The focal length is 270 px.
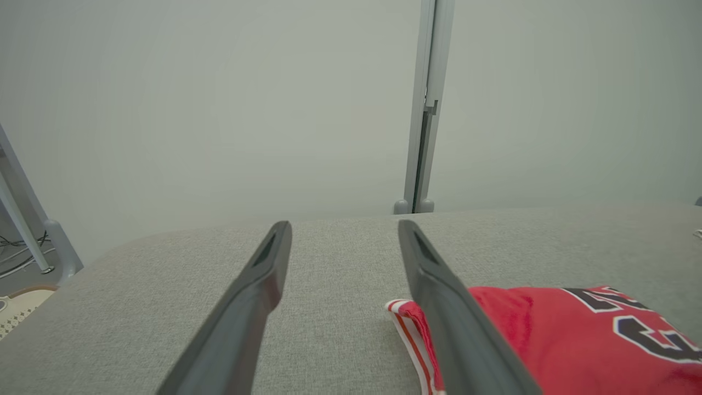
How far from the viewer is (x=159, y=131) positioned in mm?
633

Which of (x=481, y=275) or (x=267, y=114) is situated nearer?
(x=481, y=275)

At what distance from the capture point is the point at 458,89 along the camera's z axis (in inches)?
25.77

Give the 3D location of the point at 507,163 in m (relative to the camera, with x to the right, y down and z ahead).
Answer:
(0.434, -0.128, 0.751)

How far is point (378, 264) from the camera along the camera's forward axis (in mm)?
310

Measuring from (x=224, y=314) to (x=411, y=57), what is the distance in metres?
0.69

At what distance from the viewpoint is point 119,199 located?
69.8 centimetres

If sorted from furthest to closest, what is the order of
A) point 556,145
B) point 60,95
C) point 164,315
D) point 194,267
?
point 556,145
point 60,95
point 194,267
point 164,315

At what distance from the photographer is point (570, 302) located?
19.8cm

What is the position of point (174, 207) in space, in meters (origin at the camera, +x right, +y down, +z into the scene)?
(-0.490, -0.004, 0.724)

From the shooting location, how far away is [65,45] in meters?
0.53

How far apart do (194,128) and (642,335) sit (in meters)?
0.80

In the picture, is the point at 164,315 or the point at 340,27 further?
the point at 340,27

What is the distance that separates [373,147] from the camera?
2.311ft

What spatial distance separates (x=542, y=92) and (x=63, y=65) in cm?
112.4

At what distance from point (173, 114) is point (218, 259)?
48.1cm

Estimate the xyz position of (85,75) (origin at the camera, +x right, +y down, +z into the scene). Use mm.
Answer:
(-597, -297, 559)

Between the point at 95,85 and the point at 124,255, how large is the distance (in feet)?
1.58

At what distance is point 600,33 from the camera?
24.23 inches

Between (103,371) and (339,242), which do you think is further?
(339,242)

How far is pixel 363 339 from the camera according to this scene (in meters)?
0.22

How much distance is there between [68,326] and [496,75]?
0.87 meters

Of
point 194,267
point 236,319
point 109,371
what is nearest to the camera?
point 236,319
